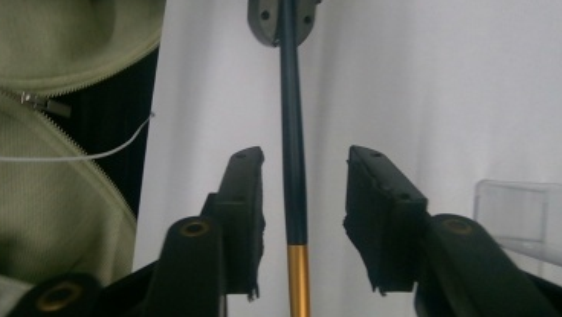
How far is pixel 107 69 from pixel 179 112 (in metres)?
0.068

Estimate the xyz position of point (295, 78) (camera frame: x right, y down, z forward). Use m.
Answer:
(0.005, -0.030, 0.122)

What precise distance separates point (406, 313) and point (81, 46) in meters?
0.304

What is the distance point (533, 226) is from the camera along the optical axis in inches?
7.82

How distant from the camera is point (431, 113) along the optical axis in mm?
246

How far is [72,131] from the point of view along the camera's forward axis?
23.1 cm

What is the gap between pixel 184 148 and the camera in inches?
8.91

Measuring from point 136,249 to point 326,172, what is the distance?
0.139 metres

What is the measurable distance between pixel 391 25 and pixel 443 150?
0.329 feet

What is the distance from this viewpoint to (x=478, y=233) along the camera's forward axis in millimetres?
67

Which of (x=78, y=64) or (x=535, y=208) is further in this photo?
(x=78, y=64)

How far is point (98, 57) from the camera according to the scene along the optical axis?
0.792ft

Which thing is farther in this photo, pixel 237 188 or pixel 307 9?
pixel 307 9

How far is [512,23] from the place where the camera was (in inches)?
9.99

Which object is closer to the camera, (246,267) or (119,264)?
(246,267)

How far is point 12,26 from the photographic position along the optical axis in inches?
7.76

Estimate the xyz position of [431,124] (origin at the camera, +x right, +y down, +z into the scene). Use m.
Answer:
(0.111, -0.025, 0.246)

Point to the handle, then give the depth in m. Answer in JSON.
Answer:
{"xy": [289, 122], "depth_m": 0.120}
